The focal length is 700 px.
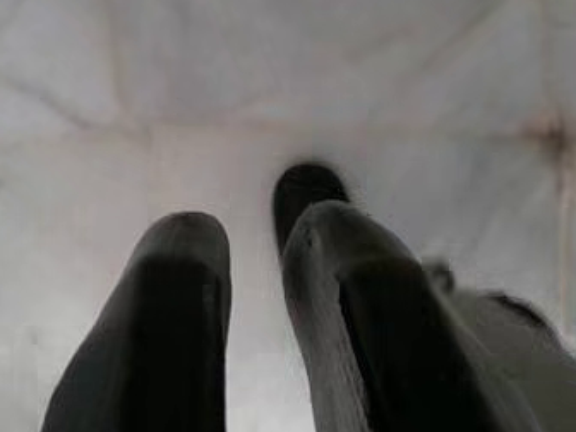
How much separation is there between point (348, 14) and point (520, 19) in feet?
0.49

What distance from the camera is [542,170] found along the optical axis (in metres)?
0.65

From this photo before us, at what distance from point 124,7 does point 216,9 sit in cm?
8.9

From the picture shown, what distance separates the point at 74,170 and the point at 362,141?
0.905 ft

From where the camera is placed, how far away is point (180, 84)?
2.136ft

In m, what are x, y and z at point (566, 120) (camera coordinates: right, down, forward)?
(0.245, -0.085, 0.647)

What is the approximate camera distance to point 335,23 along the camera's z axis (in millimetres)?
644

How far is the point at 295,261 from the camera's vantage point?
0.10 m

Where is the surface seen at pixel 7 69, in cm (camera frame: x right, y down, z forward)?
(-27.5, -14.3, 65.6)

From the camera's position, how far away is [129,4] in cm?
64.7

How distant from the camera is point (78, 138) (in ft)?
2.16

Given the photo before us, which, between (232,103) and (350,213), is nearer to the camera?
(350,213)

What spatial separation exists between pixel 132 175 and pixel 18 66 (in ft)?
0.52

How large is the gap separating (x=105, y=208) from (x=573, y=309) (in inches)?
17.24

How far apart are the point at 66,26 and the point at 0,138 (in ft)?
0.42

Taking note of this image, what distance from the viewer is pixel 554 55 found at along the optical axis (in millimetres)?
645

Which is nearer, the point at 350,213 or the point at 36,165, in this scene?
the point at 350,213

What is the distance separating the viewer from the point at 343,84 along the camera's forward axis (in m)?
0.65

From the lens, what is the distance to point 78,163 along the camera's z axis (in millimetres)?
662

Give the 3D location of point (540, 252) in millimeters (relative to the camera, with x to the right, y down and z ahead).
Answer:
(223, 33, 654)

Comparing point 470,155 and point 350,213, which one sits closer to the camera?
point 350,213
